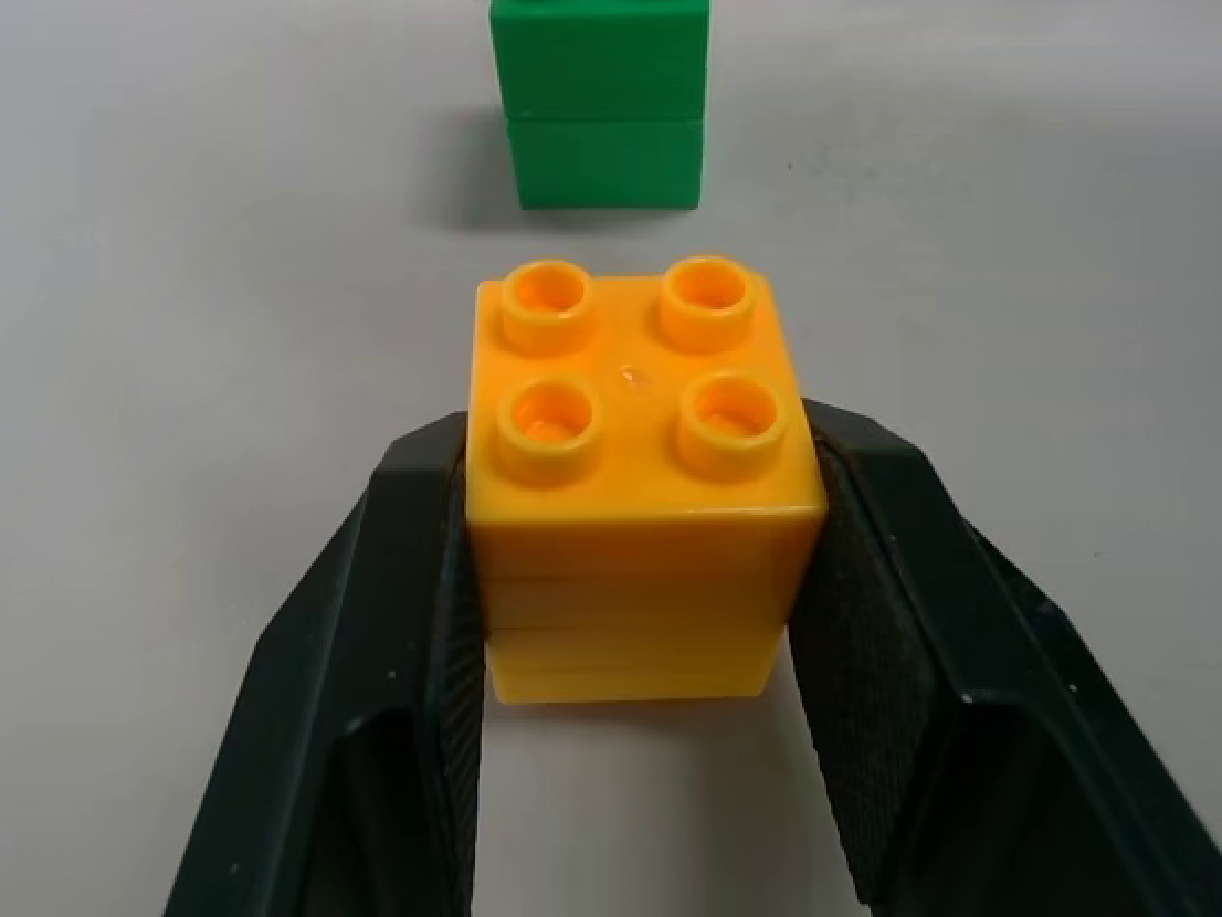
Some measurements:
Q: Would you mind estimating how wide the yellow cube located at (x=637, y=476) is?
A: 3.1 centimetres
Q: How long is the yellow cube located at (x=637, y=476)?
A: 4.6 centimetres
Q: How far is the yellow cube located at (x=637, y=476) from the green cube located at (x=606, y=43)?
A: 7.4 centimetres
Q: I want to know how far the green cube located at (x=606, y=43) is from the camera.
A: 12.3 centimetres
